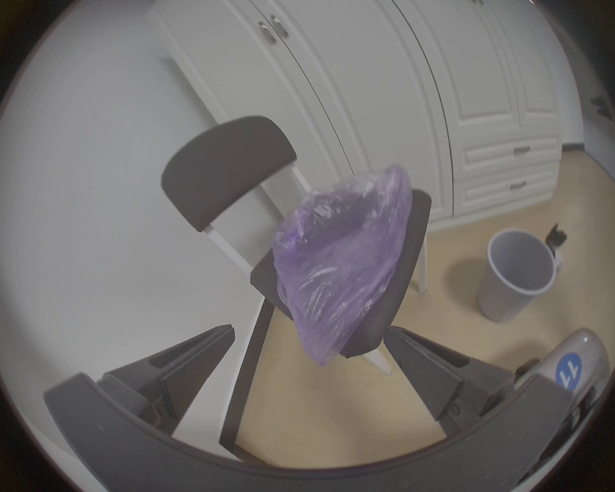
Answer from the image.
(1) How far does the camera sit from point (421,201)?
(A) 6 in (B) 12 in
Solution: (B) 12 in
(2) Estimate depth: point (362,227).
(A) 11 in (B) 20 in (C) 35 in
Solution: (A) 11 in
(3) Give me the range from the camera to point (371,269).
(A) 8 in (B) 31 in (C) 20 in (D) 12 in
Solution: (A) 8 in
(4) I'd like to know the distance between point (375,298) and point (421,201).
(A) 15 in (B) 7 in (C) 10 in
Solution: (C) 10 in
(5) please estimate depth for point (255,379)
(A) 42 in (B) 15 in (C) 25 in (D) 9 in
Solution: (C) 25 in
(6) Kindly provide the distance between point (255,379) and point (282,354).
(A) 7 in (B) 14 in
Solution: (A) 7 in
